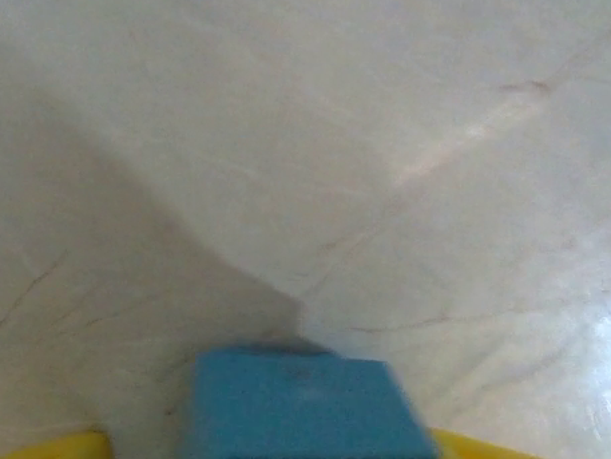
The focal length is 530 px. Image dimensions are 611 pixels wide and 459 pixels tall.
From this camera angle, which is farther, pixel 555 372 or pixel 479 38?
pixel 555 372

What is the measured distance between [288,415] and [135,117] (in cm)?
4.2

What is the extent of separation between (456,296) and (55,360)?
0.213ft

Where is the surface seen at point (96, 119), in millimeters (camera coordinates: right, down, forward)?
(-25, -13, 61)

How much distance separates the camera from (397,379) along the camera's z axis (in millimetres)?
96

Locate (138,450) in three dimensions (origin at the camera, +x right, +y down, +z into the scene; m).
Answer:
(-0.029, 0.039, 0.088)

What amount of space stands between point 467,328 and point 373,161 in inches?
1.51

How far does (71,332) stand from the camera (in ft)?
0.24

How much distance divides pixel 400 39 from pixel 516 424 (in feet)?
0.28

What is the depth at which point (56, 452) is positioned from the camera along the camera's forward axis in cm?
7.4

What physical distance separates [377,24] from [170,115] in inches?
1.08

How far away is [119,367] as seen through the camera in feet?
0.26

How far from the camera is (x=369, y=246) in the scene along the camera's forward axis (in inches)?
3.17

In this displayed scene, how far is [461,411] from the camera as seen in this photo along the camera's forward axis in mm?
105

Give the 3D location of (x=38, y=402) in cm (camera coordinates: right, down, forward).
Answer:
(-4.2, 2.7, 7.7)

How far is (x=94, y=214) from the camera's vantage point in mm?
66

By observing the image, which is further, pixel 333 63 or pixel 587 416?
pixel 587 416

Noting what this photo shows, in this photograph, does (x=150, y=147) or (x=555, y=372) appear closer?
(x=150, y=147)

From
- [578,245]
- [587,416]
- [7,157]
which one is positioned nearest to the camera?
[7,157]

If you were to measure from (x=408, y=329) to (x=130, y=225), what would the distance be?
0.163 feet

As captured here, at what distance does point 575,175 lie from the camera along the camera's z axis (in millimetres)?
85

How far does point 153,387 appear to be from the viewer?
0.269 ft

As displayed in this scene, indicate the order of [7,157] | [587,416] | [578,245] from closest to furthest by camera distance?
[7,157] < [578,245] < [587,416]
